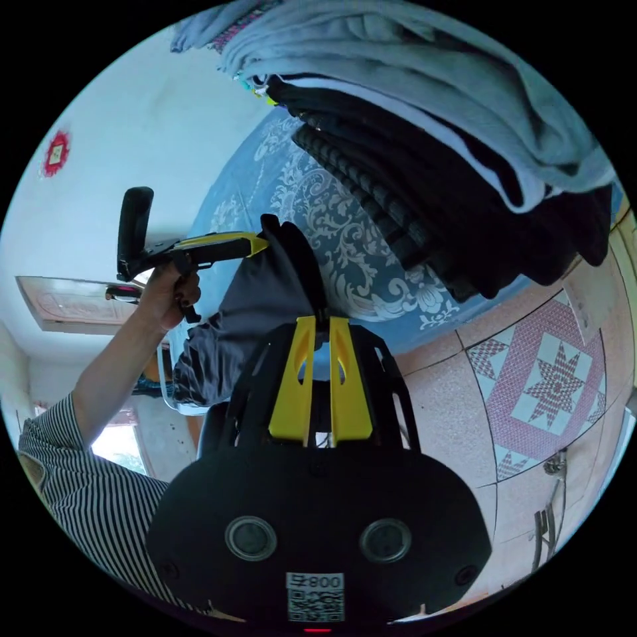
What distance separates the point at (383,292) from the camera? The point at (383,292) sits about 280 mm away.
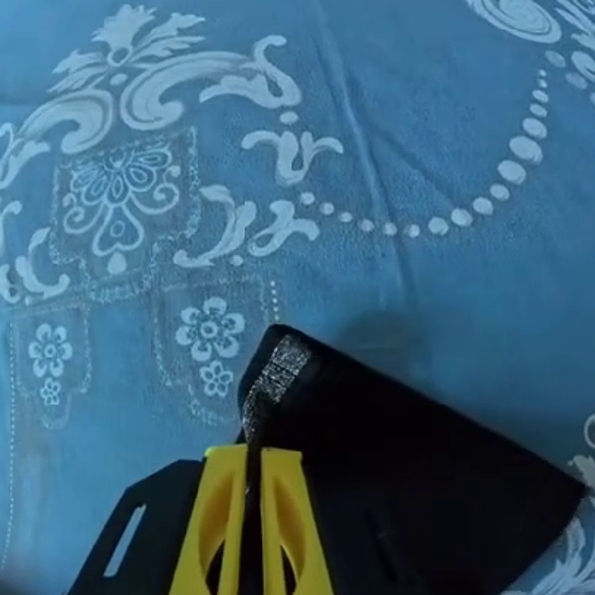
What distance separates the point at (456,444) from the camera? The point at (456,444) sits about 221 mm away.
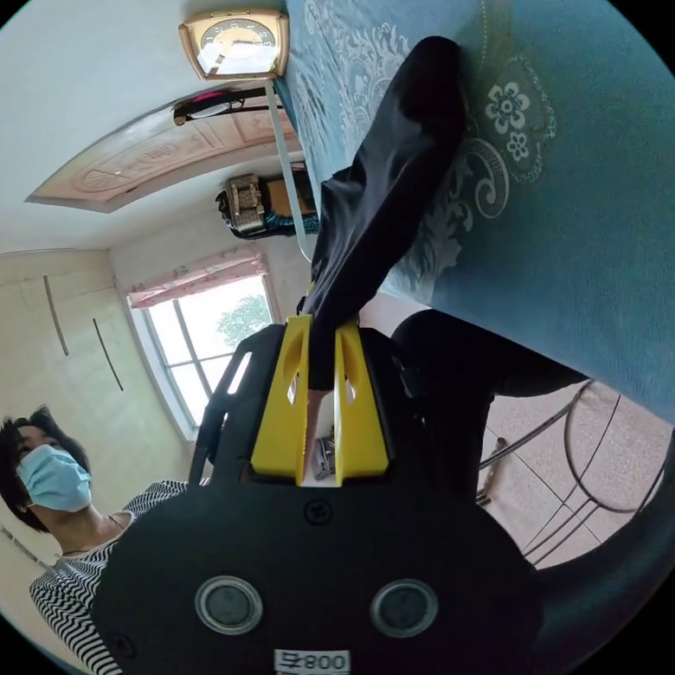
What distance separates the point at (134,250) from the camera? The point at (134,250) sits about 2973 mm away.
